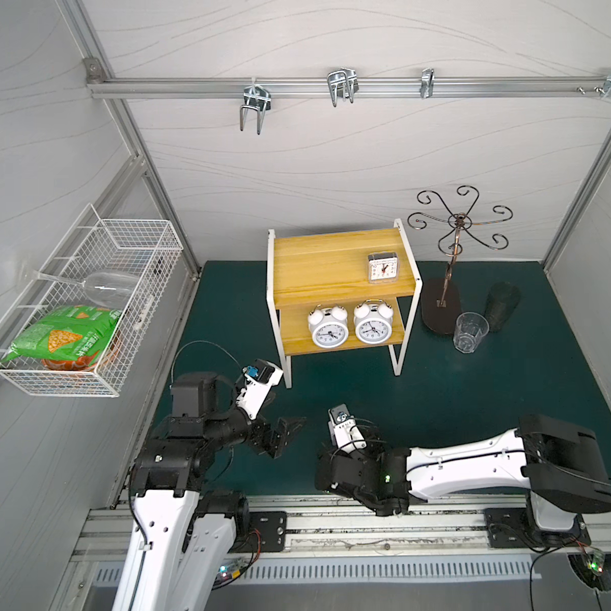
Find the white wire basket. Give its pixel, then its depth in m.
(79, 321), 0.588 m
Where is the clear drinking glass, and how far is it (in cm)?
(469, 327), 103.7 cm
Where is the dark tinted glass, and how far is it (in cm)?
(502, 298), 98.5 cm
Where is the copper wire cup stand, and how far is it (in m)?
(441, 297), 1.092 m
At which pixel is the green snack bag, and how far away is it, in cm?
(63, 338), 54.8 cm
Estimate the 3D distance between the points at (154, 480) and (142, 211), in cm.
75.9
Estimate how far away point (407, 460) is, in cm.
56.1
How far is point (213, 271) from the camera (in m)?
1.24
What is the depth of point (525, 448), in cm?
45.8
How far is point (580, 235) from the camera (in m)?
1.14
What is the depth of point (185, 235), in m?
1.15
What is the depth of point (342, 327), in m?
0.80
